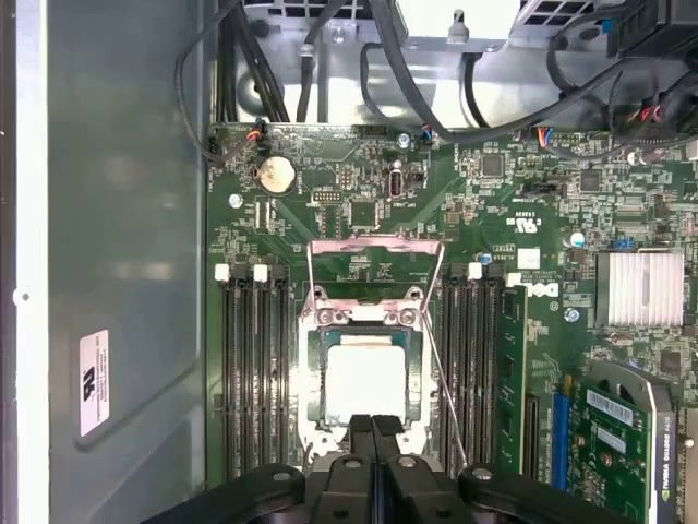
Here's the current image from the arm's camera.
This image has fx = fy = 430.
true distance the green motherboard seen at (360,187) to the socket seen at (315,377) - 11.2 cm
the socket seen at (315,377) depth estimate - 24.7 cm
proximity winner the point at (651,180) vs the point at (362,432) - The point at (362,432)
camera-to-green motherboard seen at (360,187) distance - 24.8 cm
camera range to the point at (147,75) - 17.0 cm
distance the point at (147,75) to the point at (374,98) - 13.0 cm
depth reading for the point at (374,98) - 25.5 cm
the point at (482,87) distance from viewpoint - 26.2 cm
